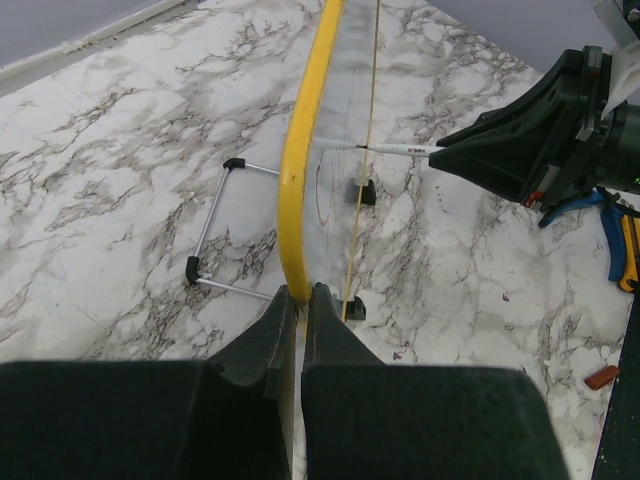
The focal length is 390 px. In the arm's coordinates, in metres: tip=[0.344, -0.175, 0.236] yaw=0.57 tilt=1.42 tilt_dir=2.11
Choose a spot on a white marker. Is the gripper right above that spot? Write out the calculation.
White marker: at (410, 150)
Where the gripper would land: (305, 294)
Error right in the image: about 0.105 m
Error up in the image: about 0.189 m
Image right, in the arm's axes = (cos(yaw), sin(yaw)) = (cos(0.57), sin(0.57)) = (0.842, 0.540)
Image up, in the arm's axes = (-sin(yaw), cos(yaw)) = (-0.540, 0.842)
Move = error right * image right + error up * image up = 0.105 * (0.842, 0.540) + 0.189 * (-0.540, 0.842) = (-0.014, 0.216) m
Target = tip + move = (0.344, -0.175) + (-0.014, 0.216) = (0.330, 0.041) m
Length of the move = sqrt((-0.014)^2 + 0.216^2) = 0.216 m
Lined up (within 0.02 m)? 0.216 >= 0.02, so no
